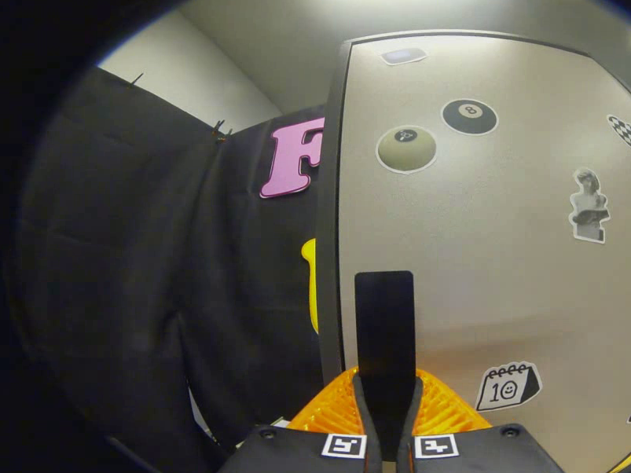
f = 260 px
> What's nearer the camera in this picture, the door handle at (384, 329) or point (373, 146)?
the door handle at (384, 329)
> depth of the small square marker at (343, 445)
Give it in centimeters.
5.5 cm
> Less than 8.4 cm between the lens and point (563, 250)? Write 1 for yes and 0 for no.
0
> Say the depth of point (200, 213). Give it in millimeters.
974 mm
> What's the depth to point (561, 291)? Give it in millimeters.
102 mm
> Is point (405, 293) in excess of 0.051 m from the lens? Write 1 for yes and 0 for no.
1
